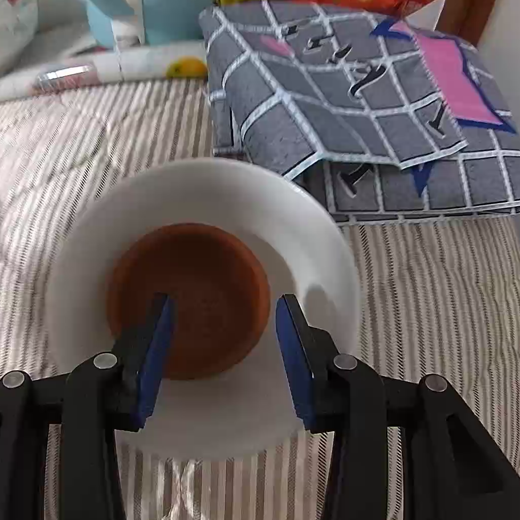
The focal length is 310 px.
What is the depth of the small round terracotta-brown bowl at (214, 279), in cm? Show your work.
True size ~ 7.0 cm
Edge pixels: (129, 248), (252, 349)
Size in pixels = sqrt((252 - 129)**2 + (349 - 248)**2) = 159 px
Depth = focal length * true size / size in pixels = 310 * 7.0 / 159 = 13.6 cm
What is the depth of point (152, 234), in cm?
14.1
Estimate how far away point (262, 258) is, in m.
0.143
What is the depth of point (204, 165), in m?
0.136
